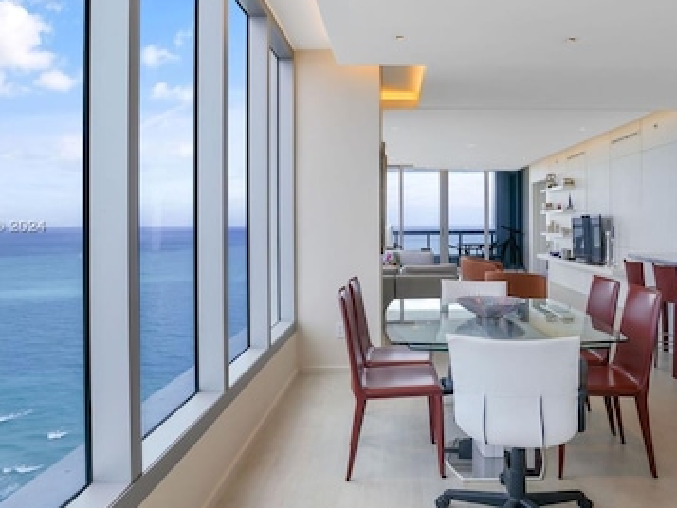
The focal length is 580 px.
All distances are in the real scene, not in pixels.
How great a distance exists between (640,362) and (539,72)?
2685mm

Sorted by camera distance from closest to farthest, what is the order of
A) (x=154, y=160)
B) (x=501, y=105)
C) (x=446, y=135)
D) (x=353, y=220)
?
(x=154, y=160) → (x=353, y=220) → (x=501, y=105) → (x=446, y=135)

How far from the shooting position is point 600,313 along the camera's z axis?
12.2 ft

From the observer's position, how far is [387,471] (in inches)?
125

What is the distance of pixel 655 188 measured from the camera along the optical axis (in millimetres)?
7260

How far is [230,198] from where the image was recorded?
3.40m

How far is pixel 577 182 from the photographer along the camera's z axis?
1066 centimetres

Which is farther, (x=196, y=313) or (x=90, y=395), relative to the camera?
(x=196, y=313)

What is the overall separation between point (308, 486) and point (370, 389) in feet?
1.84

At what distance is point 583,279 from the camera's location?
32.0 ft

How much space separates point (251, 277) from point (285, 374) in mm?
920

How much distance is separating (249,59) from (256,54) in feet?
0.22

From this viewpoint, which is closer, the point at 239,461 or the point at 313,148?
the point at 239,461

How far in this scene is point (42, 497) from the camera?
195 centimetres

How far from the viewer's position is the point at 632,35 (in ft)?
11.7

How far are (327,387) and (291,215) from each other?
1.48m

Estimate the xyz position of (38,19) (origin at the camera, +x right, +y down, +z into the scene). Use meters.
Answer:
(-0.89, -0.71, 1.86)

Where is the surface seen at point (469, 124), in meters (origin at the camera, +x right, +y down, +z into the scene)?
(1.87, -1.85, 8.06)

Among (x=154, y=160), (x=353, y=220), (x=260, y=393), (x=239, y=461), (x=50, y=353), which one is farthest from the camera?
(x=353, y=220)

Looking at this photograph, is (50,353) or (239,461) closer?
(50,353)

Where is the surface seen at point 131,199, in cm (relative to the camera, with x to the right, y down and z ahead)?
(-67, -18, 204)

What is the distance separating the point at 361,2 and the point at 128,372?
2.32 m

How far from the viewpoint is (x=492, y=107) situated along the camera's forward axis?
6248 millimetres
